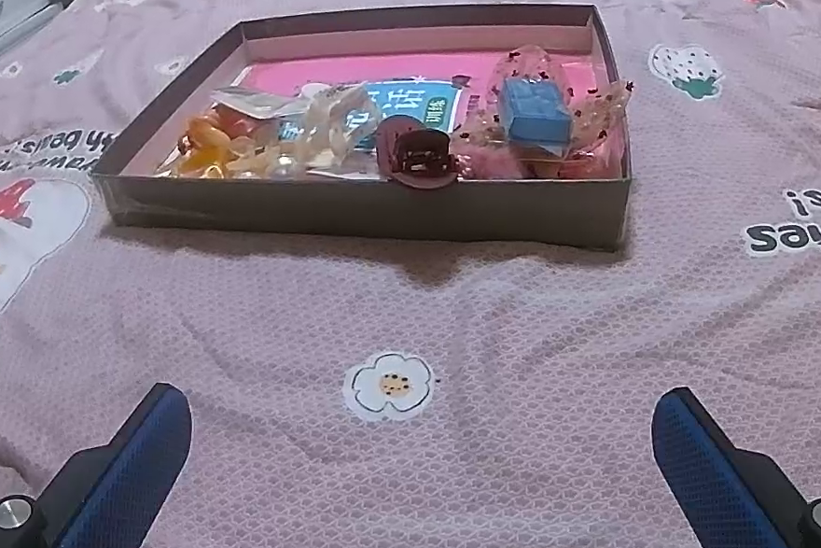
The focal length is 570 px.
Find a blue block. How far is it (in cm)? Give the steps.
Location: (537, 116)
Endpoints: (502, 108), (571, 115)
Size in pixels = sqrt((571 - 502)^2 + (115 - 108)^2) = 69 px
True size: about 3.4 cm
Depth = focal length * true size / size in pixels = 570 * 3.4 / 69 = 28.1 cm
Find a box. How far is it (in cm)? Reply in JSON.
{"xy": [558, 213], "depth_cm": 25.7}
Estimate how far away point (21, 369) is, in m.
0.23
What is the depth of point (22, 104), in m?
0.48
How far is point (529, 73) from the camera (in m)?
0.31
